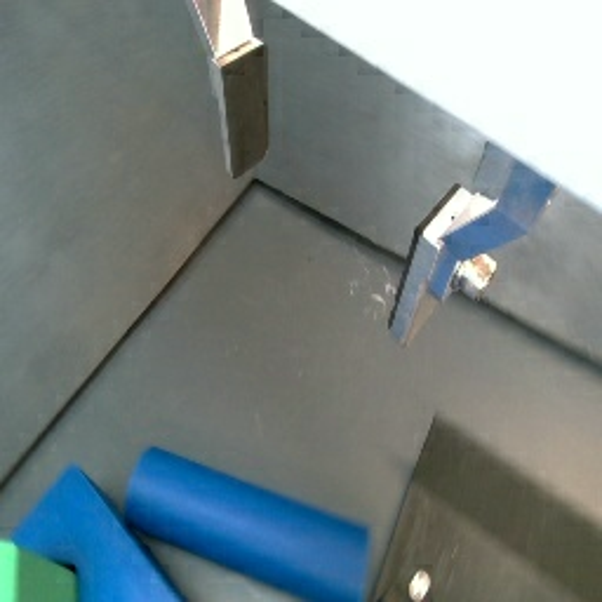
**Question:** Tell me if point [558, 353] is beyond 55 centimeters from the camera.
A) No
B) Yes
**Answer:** A) No

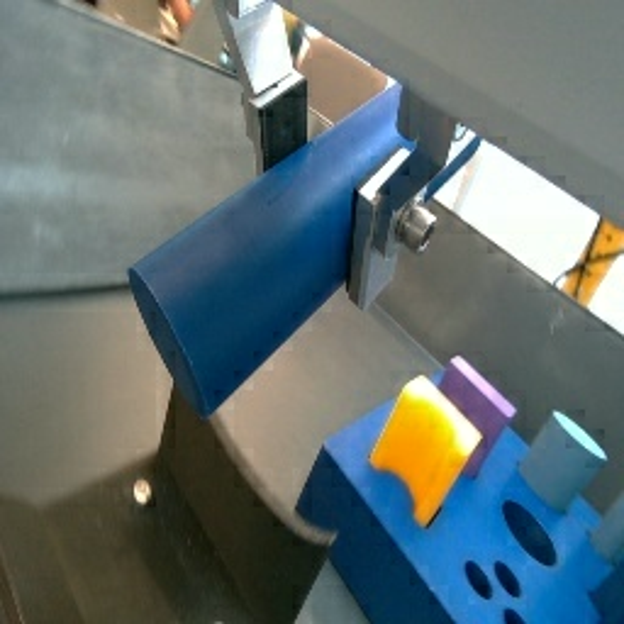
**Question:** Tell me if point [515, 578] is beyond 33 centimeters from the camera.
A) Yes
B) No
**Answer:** B) No

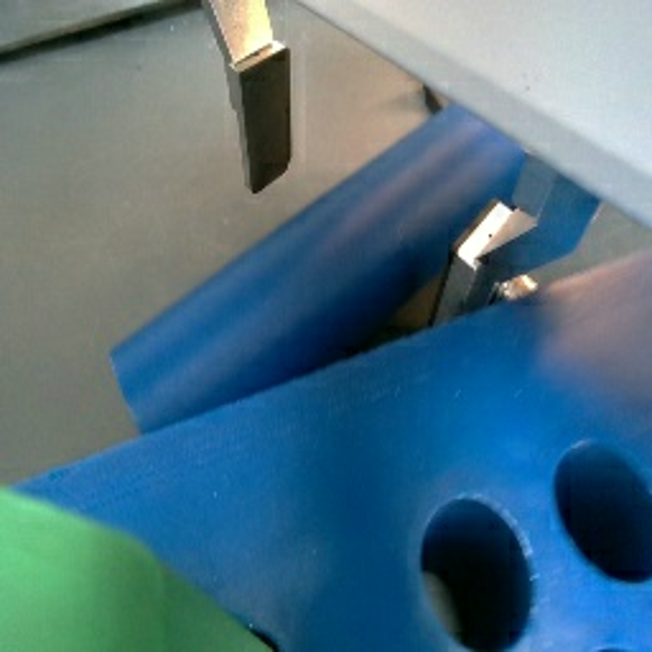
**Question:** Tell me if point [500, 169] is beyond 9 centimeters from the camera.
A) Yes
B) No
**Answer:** A) Yes

